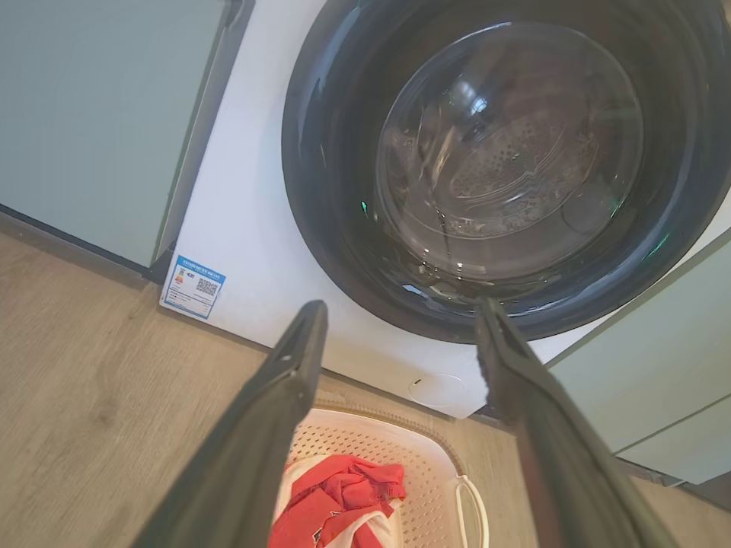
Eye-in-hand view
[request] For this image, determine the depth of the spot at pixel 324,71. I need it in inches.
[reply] Along the camera's viewing axis, the spot at pixel 324,71 is 13.3 inches out.
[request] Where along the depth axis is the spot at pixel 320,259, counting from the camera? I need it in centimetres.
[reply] In this image, the depth of the spot at pixel 320,259 is roughly 46.5 centimetres.
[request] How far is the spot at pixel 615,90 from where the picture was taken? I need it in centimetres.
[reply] The spot at pixel 615,90 lies at roughly 35.2 centimetres from the camera.
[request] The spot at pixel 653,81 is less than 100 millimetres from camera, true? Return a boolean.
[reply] False
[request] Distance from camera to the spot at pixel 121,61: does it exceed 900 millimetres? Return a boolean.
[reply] False
